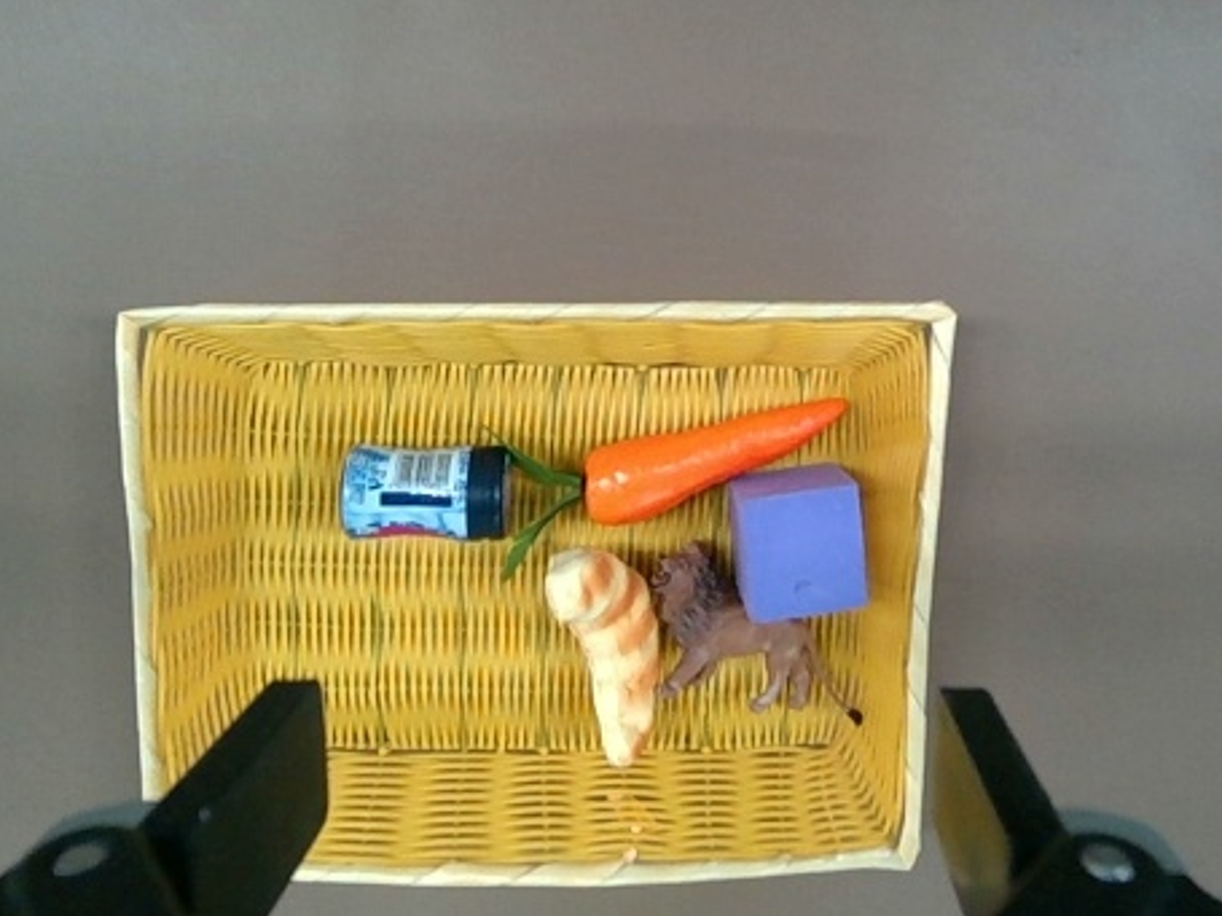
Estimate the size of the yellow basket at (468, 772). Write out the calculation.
True span ≈ 37.9 cm
Edges: (135, 593), (930, 593)
Span in the image = 930 − 135 = 795 px
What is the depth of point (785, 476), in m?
0.52
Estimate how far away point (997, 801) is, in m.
0.12
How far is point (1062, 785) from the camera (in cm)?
58.7
